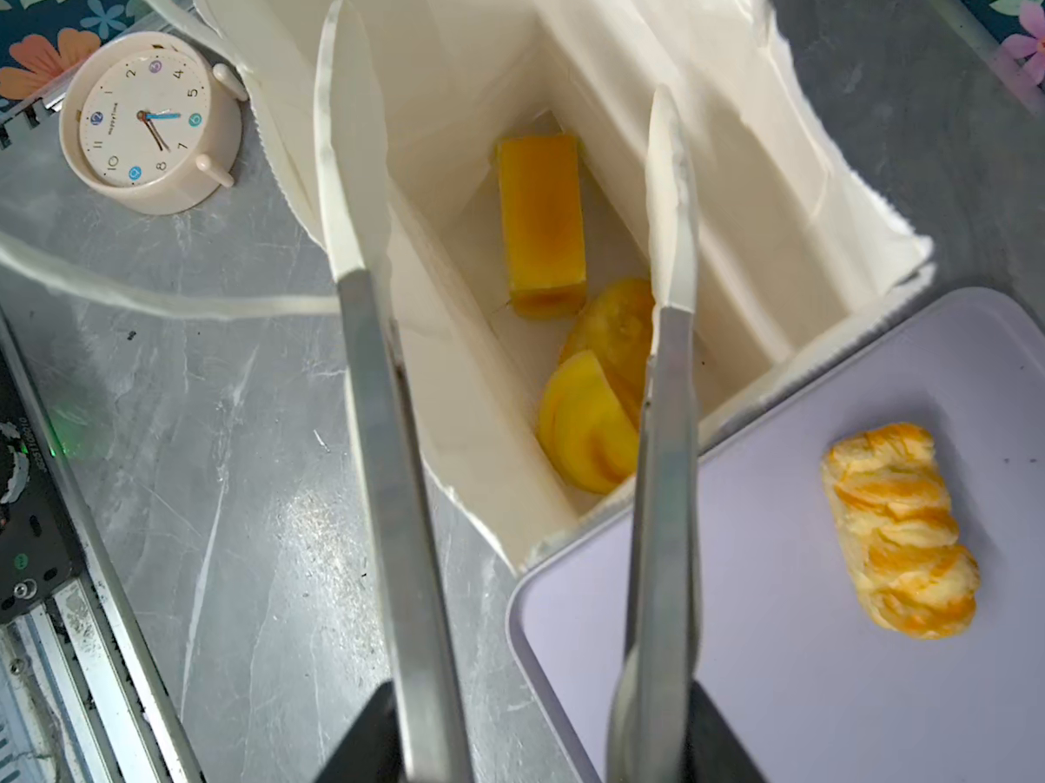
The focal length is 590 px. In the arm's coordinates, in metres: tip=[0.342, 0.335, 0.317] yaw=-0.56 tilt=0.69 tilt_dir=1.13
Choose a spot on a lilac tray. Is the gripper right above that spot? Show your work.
Lilac tray: pixel (949, 756)
Where the gripper would land: (527, 709)
Offset right in the image ≈ 0.218 m
Offset up in the image ≈ -0.105 m
Image right, in the arm's axes = (cos(yaw), sin(yaw)) = (cos(-0.56), sin(-0.56)) = (0.847, -0.531)
Image up, in the arm's axes = (-sin(yaw), cos(yaw)) = (0.531, 0.847)
Move = offset right · image right + offset up · image up = 0.218 · (0.847, -0.531) + (-0.105) · (0.531, 0.847) = (0.129, -0.205) m
Target = tip + move = (0.342, 0.335) + (0.129, -0.205) = (0.471, 0.130) m
Length of the move = √(0.129² + (-0.205)²) = 0.242 m
Lined up (within 0.02 m)? 0.242 ≥ 0.02, so no
